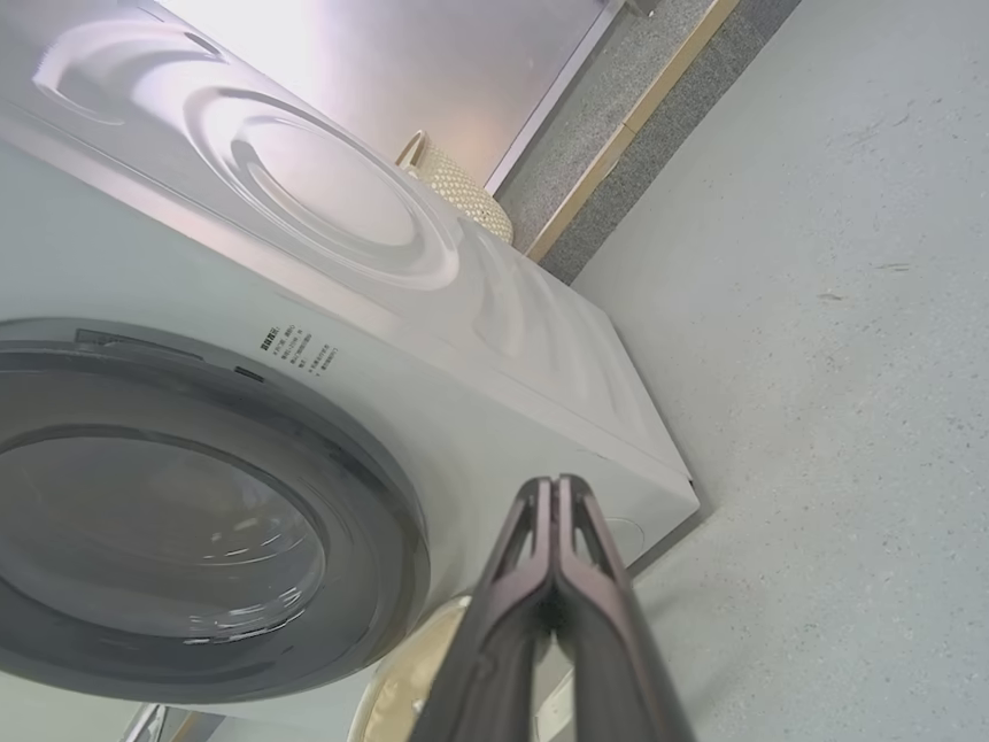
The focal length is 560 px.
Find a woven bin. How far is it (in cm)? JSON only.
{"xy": [423, 159], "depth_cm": 105.9}
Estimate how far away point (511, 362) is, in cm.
56.2
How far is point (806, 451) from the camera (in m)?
0.59
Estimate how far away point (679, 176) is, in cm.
102.7
